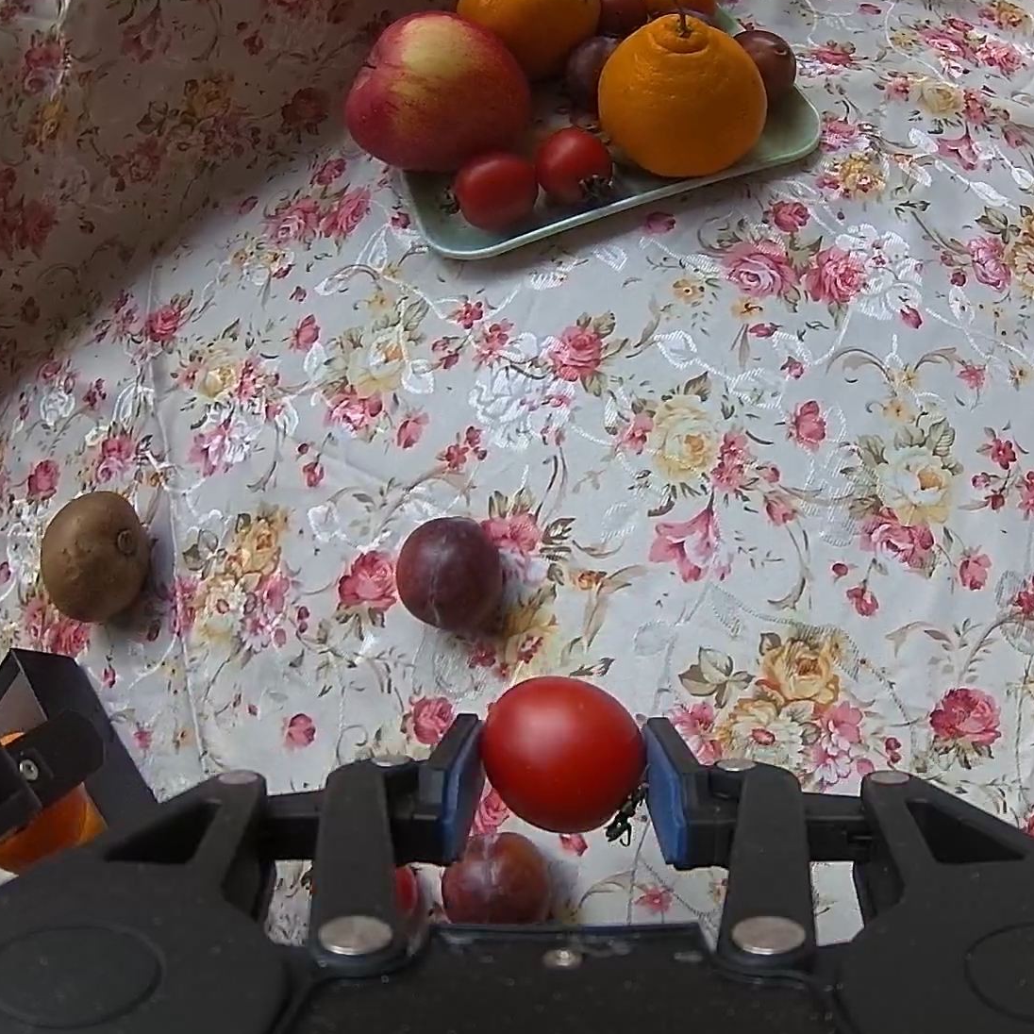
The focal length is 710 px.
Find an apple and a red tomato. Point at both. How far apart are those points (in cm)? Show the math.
Apple: at (440, 93), depth ≈ 21.7 cm
Red tomato: at (559, 749), depth ≈ 11.4 cm
Offset in the image plane ≈ 21.0 cm
Depth offset = 21.7 - 11.4 = 10.3 cm
Total distance = sqrt(offset in the image plane^2 + depth offset^2) = sqrt(21.0^2 + 10.3^2) = 23.4 cm
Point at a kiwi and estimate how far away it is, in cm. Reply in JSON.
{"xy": [93, 561], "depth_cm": 22.7}
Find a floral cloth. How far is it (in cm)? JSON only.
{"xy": [901, 451], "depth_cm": 22.7}
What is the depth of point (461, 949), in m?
0.055
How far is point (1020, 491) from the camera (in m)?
0.218
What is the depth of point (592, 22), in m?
0.247
